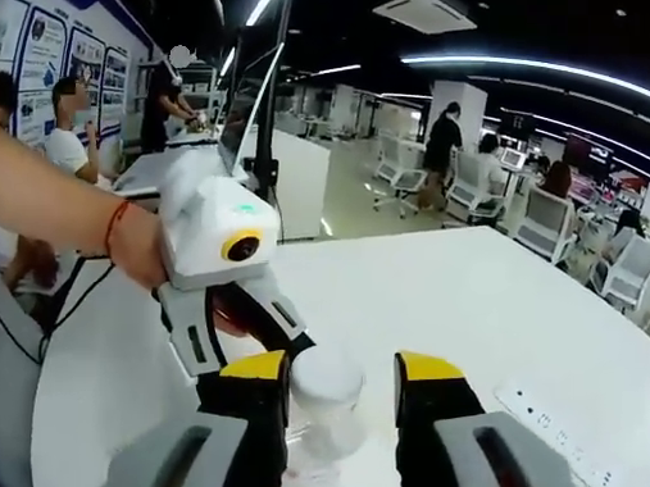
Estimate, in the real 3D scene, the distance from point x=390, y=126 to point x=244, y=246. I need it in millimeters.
5539 mm
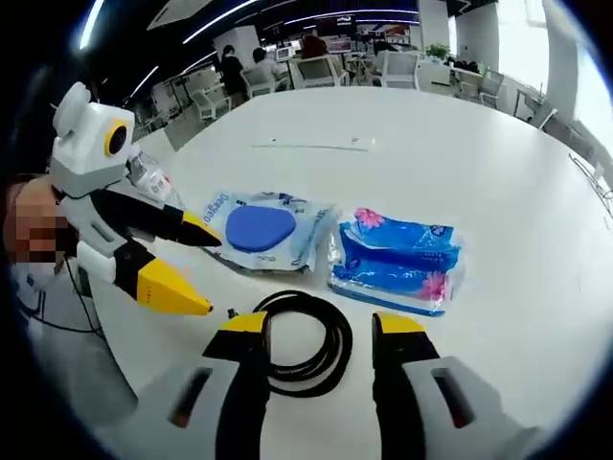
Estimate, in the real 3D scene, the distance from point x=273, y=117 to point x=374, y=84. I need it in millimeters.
2058 mm
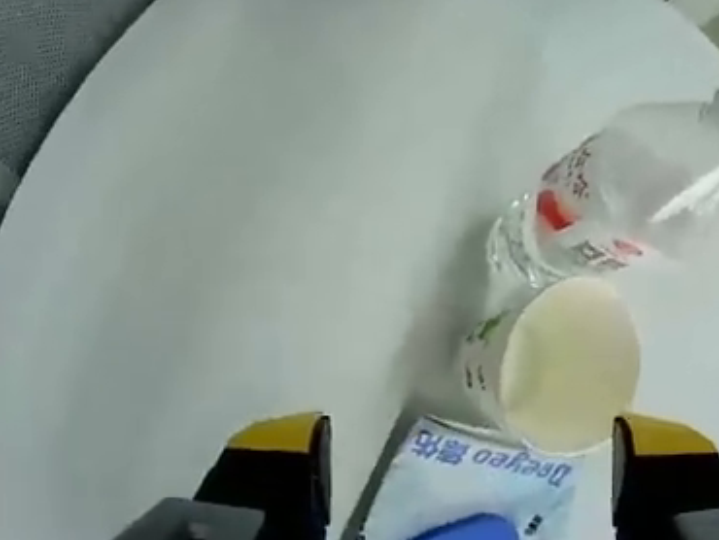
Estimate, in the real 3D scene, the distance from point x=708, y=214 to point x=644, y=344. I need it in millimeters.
169 mm
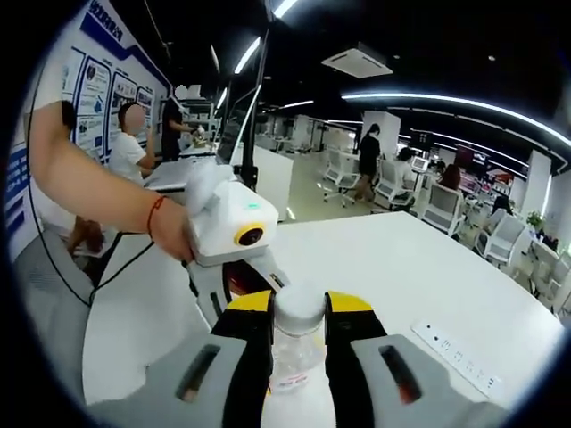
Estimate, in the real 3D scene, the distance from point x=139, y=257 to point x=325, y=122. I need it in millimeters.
5634 mm
